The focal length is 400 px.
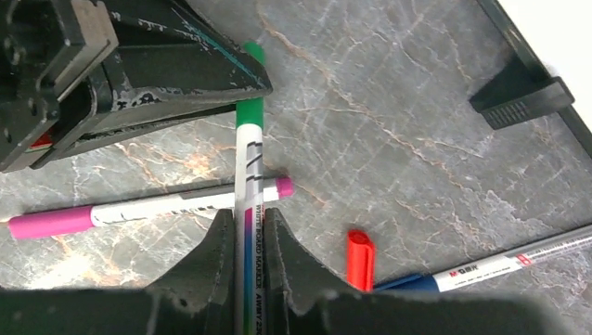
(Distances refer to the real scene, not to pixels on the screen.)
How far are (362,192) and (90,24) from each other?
162mm

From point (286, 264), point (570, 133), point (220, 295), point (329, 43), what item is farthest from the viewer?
point (570, 133)

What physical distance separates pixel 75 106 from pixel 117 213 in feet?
0.37

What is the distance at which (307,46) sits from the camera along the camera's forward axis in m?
0.18

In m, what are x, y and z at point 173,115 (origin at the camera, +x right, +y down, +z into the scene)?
(-0.039, -0.017, 0.125)

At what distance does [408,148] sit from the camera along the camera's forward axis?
205mm

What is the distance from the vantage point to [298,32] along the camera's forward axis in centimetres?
17.8

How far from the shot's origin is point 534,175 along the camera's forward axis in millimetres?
219

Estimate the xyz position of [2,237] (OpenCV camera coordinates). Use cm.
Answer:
(-15.5, 3.7, 19.5)

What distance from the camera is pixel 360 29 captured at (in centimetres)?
18.1

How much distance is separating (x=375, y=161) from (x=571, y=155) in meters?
0.10

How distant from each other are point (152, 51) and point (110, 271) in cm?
14.5

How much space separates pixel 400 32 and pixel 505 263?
0.452 feet

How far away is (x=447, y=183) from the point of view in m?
0.21

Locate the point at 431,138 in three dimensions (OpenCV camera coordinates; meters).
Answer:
(0.066, -0.014, 0.204)

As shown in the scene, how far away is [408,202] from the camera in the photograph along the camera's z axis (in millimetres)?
216

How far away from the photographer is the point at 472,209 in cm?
22.2

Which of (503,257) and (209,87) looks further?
(503,257)

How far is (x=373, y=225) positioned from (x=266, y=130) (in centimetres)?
7.8

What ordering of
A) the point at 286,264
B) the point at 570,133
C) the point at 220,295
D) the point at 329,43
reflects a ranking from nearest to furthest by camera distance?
the point at 220,295, the point at 286,264, the point at 329,43, the point at 570,133

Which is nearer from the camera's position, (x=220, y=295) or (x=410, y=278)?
(x=220, y=295)

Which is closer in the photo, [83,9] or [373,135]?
[83,9]

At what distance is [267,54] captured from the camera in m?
0.18
